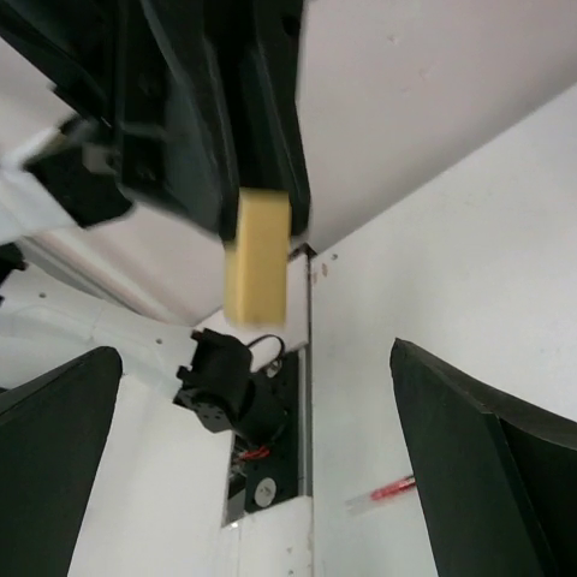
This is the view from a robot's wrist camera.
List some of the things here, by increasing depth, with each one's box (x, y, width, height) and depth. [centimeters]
- red object: [369, 475, 47, 26]; 40.2 cm
- red marker: [345, 475, 71, 39]; 40.8 cm

